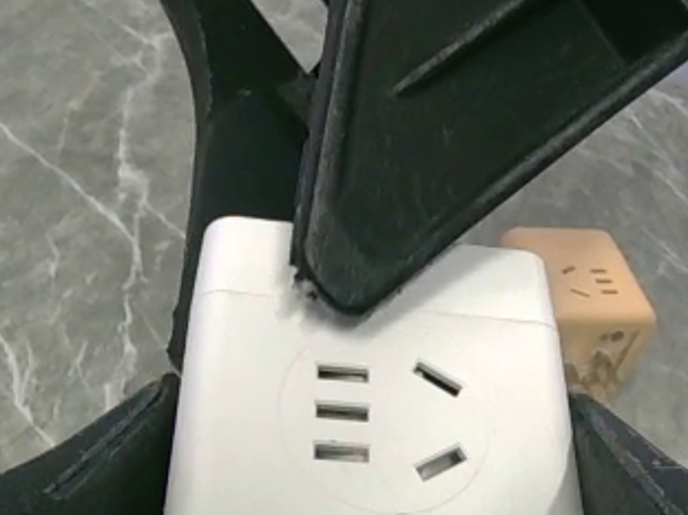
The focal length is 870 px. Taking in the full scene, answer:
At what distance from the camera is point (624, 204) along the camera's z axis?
51.2cm

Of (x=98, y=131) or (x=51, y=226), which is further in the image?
(x=98, y=131)

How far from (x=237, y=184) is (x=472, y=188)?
3.42 inches

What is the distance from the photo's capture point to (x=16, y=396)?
0.34 metres

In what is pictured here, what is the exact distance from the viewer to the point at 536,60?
0.472ft

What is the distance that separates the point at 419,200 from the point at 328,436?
0.04 m

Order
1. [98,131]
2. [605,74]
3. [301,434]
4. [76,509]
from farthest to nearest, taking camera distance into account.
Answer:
[98,131] > [605,74] > [301,434] > [76,509]

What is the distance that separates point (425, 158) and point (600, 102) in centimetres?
3.2

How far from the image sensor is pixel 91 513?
0.332 feet

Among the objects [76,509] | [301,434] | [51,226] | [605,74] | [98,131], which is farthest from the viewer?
[98,131]

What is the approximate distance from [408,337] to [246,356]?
0.081ft

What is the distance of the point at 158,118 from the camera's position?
1.608 ft

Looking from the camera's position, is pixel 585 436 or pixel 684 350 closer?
pixel 585 436

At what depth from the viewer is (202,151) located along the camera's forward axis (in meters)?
0.21

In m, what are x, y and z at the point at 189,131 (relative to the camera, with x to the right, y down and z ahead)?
(-0.084, -0.068, 0.486)

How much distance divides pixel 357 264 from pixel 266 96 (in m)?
0.11

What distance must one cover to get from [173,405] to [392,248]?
0.04 meters

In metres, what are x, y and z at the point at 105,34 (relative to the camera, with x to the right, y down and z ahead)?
(-0.144, -0.135, 0.546)

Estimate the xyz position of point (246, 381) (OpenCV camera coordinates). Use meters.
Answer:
(-0.013, 0.017, 0.122)

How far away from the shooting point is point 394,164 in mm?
130

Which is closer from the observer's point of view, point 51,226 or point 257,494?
point 257,494

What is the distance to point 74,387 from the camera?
34.4 centimetres

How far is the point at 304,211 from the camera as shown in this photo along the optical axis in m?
0.13
